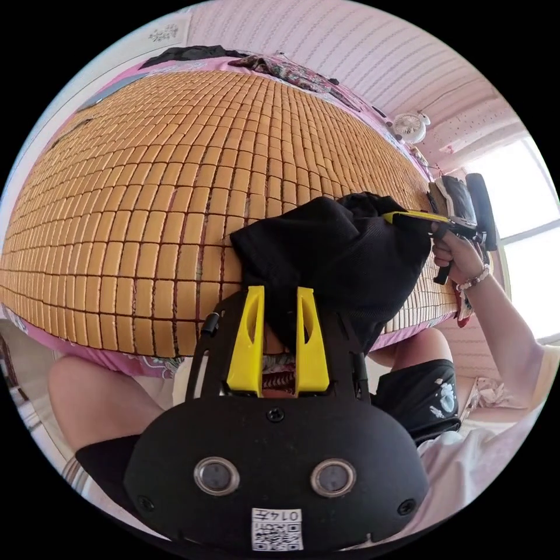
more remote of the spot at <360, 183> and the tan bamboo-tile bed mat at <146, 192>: the spot at <360, 183>
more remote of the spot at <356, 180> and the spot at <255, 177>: the spot at <356, 180>
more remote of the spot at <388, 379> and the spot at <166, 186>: the spot at <388, 379>
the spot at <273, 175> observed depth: 217 millimetres
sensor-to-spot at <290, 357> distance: 194 millimetres
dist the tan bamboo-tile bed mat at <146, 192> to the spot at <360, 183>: 407 millimetres
